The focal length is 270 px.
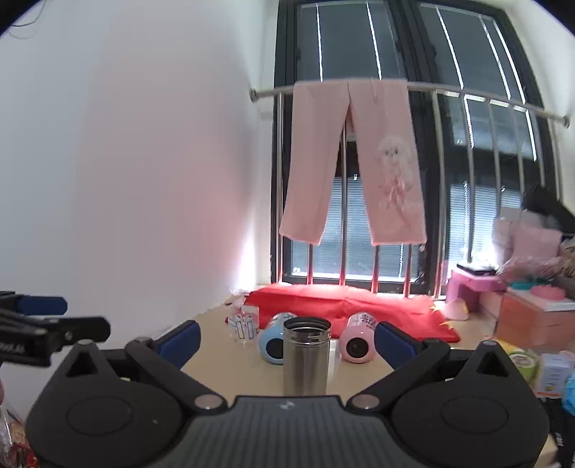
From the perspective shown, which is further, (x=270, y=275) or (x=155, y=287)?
(x=270, y=275)

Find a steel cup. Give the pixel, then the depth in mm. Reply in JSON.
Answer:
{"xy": [306, 354], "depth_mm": 322}

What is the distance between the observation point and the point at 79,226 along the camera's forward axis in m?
0.38

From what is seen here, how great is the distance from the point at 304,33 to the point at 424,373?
5.114 ft

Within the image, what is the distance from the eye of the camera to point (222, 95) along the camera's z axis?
803mm

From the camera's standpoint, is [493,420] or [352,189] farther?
[352,189]

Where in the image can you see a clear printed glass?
(246, 324)

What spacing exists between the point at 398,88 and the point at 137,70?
89.4 cm

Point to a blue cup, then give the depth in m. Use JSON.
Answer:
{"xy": [275, 340], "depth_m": 0.491}

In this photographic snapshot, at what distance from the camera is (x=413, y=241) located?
33.33 inches

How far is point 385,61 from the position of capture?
0.96m

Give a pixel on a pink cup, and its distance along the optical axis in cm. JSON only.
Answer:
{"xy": [358, 342], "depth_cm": 49.2}

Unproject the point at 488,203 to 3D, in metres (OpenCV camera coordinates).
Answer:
(0.795, -0.220, 0.845)

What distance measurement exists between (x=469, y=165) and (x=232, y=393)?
1072 mm

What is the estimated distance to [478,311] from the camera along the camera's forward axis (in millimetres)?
720

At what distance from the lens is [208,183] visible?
2.650 ft

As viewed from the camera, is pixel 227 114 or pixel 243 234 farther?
pixel 243 234

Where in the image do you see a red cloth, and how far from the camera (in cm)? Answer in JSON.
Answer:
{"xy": [345, 306], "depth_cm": 78.7}

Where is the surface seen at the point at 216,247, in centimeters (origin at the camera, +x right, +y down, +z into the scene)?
(-25.2, -3.5, 88.3)

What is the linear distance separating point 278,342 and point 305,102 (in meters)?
0.89

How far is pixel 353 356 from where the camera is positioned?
1.624 feet

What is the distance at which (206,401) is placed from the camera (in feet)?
0.18
